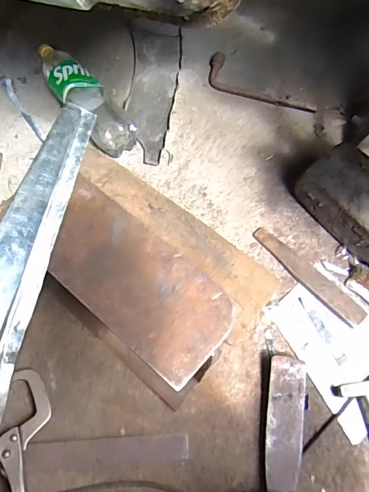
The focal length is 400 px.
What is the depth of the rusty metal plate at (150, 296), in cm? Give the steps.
Edge pixels: (63, 218), (215, 350)
True size across the line of sight: about 24.0 cm
Apparent size = sqrt((215 - 63)^2 + (350 - 218)^2) = 201 px
Distance from the camera = focal length * true size / apparent size = 400 * 24.0 / 201 = 47.8 cm
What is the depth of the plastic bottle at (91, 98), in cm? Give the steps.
Edge pixels: (41, 44), (128, 150)
True size across the line of sight: about 30.0 cm
Apparent size = sqrt((128 - 41)^2 + (150 - 44)^2) = 137 px
Distance from the camera = focal length * true size / apparent size = 400 * 30.0 / 137 = 87.6 cm
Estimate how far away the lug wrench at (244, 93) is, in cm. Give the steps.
Edge pixels: (213, 54), (312, 113)
True size across the line of sight: about 27.6 cm
Apparent size = sqrt((312 - 213)^2 + (113 - 54)^2) = 115 px
Distance from the camera = focal length * true size / apparent size = 400 * 27.6 / 115 = 96.0 cm
